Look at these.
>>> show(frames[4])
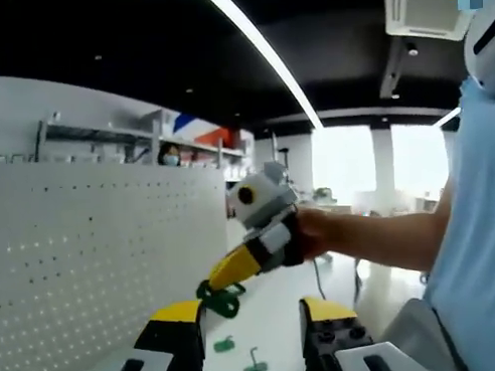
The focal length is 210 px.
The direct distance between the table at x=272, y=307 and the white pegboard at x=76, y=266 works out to 18.5 in.
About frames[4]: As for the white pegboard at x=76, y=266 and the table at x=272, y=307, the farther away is the table.
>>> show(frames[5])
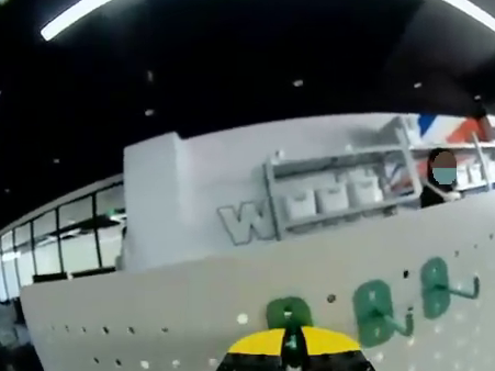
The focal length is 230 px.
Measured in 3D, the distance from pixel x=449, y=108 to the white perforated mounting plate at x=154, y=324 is 168.0 in.
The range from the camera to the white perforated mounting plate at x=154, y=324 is 4.6 in.
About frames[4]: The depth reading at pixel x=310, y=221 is 10.7 in.
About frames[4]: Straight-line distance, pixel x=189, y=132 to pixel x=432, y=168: 227.8 in.
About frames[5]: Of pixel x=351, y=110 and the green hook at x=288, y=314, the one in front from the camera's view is the green hook at x=288, y=314.
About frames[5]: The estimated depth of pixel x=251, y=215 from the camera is 102.1 in.
